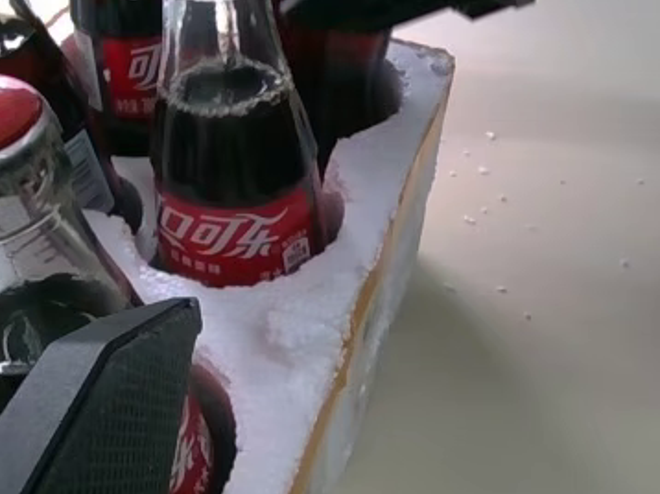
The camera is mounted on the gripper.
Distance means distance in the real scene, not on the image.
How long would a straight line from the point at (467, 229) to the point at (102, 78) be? 17.0 cm
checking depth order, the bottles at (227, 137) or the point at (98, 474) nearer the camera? the point at (98, 474)
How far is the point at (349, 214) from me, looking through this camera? 20.6 cm
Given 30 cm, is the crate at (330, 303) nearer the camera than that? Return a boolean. true
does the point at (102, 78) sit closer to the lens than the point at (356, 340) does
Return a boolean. false
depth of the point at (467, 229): 33.9 cm
